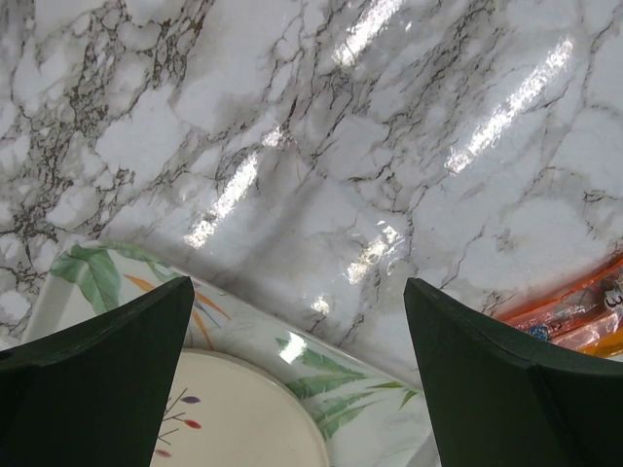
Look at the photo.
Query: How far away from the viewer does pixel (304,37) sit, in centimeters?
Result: Depth: 22.1 cm.
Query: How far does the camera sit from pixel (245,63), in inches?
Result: The depth is 8.9 in.
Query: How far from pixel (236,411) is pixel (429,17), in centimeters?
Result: Looks like 28.7 cm.
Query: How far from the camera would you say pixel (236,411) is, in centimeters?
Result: It's 27.5 cm away.
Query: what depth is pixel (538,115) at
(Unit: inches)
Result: I'd say 9.1 in.
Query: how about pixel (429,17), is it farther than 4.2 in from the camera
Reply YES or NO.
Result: YES
